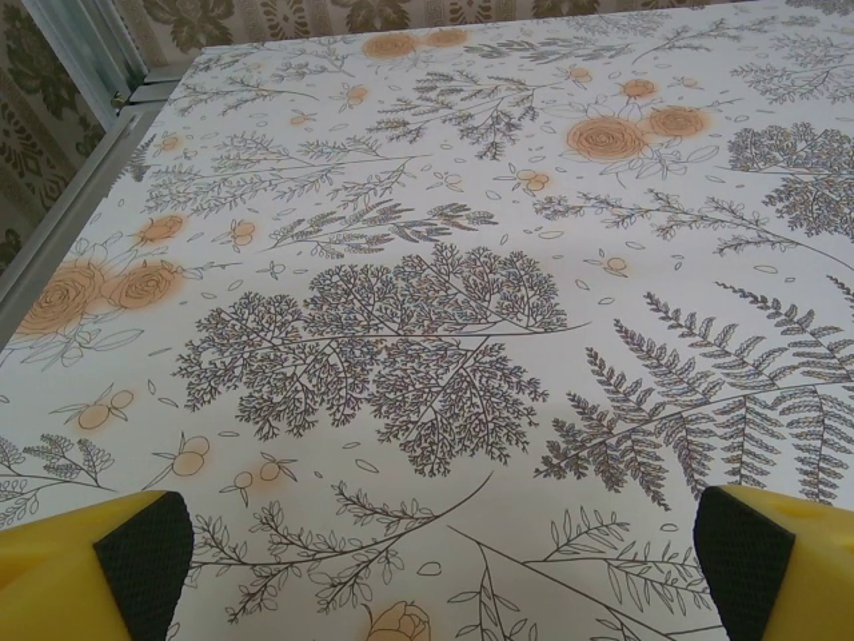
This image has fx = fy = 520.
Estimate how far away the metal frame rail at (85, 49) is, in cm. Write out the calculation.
True size ≈ 5.1 cm
Edges: (63, 64), (123, 26)
Size in the image = √((123 - 63)² + (64 - 26)²) = 71 px
Distance from the camera = focal length · true size / size in the image = 520 · 5.1 / 71 = 37.4 cm
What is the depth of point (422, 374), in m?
0.19
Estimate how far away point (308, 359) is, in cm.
20.3
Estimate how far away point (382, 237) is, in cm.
24.4
